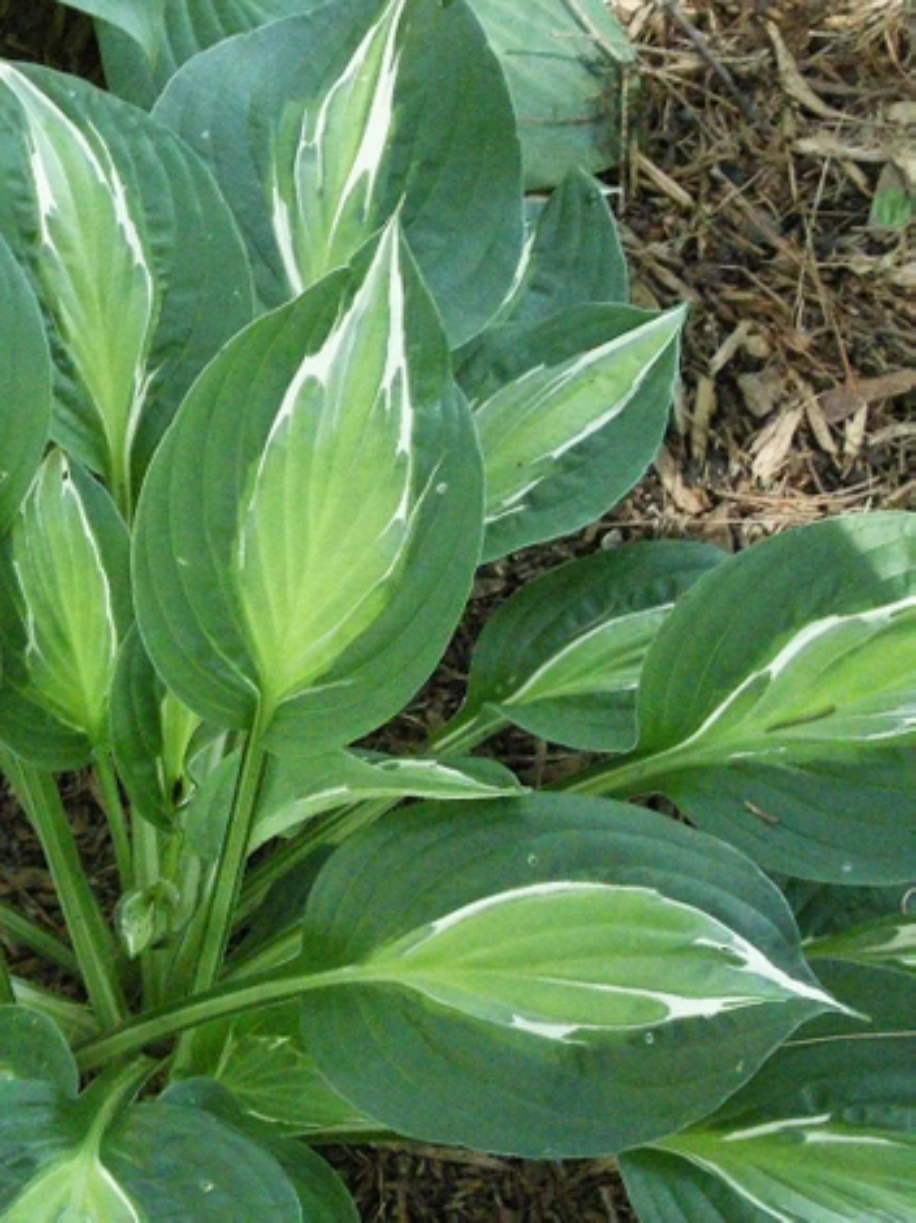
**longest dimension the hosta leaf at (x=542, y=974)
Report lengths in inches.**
4.8 inches

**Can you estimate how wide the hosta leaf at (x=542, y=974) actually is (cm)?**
8.5 centimeters

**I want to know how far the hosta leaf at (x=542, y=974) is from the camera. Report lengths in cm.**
51.7 centimeters

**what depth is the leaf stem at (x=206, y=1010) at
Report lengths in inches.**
22.1 inches

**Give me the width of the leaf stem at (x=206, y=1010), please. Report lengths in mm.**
7 millimeters

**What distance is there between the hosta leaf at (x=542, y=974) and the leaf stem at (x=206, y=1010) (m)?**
0.096 meters

